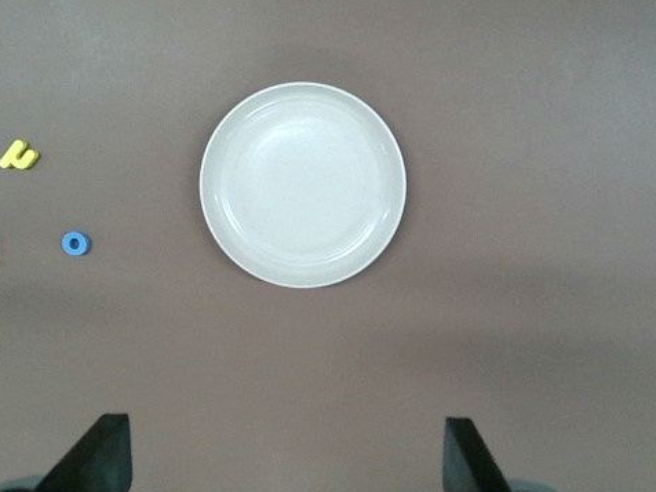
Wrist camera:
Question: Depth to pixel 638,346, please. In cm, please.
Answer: 57.0 cm

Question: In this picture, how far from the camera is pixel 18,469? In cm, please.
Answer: 60.1 cm

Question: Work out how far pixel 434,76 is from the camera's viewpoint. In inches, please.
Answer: 20.2 in

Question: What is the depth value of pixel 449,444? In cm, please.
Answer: 14.3 cm

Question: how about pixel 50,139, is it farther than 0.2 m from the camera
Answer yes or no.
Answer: Yes

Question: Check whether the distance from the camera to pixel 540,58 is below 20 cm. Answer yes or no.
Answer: No

